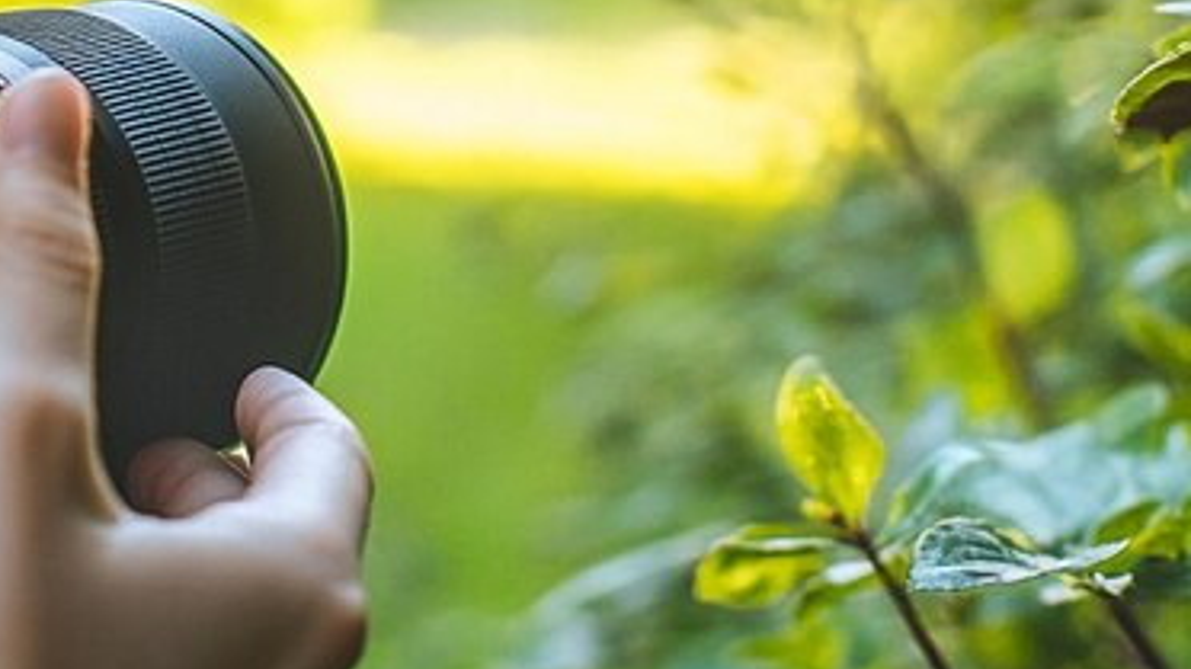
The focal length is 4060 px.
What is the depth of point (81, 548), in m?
0.63
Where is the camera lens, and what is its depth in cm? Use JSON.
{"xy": [190, 206], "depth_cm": 79.4}
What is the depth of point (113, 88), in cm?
80.9
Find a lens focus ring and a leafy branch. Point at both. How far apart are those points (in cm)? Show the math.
Lens focus ring: pixel (155, 136), depth ≈ 80.2 cm
Leafy branch: pixel (840, 526), depth ≈ 75.4 cm
Difference across the image ≈ 14.9 cm
Depth difference = 80.2 − 75.4 = 4.8 cm
Total distance = √(difference across the image² + depth difference²) = √(14.9² + 4.8²) = 15.7 cm
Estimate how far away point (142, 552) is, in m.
0.63
